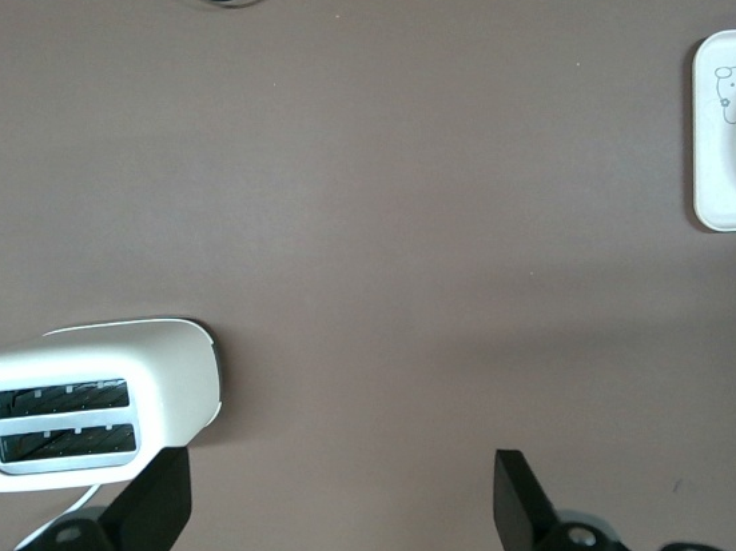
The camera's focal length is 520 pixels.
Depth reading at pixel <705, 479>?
Approx. 61.1 centimeters.
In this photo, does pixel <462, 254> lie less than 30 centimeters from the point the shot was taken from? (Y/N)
N.
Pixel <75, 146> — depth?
Approx. 60.8 centimeters.
